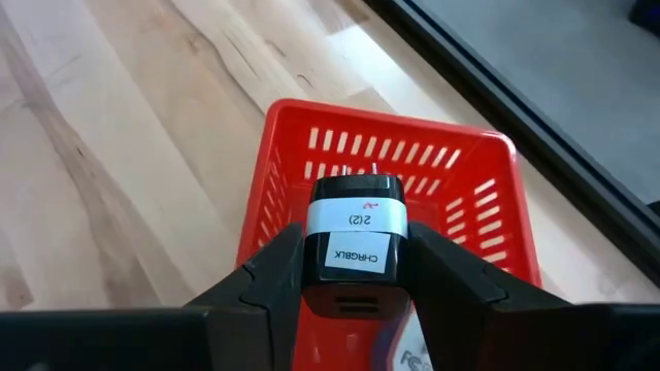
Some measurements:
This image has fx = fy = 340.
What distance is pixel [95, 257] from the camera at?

0.16 meters

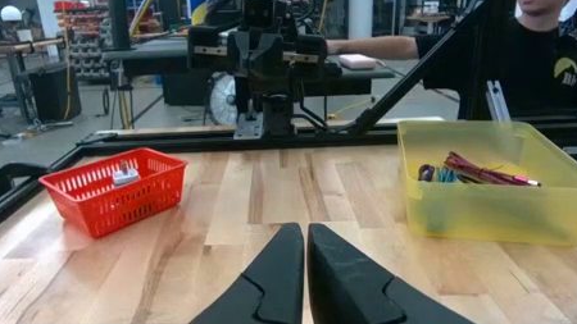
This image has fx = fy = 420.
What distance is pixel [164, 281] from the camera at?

0.39 meters

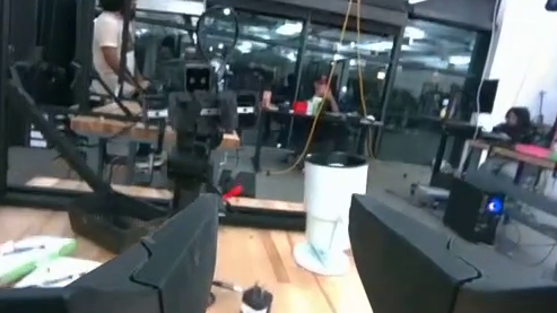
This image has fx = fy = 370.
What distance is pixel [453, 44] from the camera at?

4.96 meters

